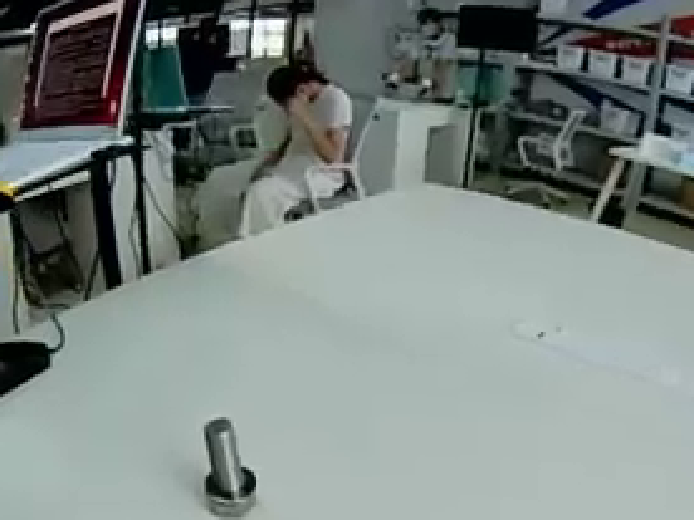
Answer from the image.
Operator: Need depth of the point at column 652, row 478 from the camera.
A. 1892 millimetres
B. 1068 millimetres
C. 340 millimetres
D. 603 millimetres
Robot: C
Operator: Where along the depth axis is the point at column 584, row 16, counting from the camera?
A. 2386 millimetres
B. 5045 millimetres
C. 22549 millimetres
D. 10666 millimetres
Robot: B
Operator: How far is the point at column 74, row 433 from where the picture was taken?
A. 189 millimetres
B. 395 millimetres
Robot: B
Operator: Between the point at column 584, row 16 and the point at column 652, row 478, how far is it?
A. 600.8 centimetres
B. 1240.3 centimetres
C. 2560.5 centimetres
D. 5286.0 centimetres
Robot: A
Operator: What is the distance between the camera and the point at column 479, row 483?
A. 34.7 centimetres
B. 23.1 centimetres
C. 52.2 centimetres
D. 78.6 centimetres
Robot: A
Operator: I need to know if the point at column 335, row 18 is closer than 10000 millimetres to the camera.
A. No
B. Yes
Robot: B
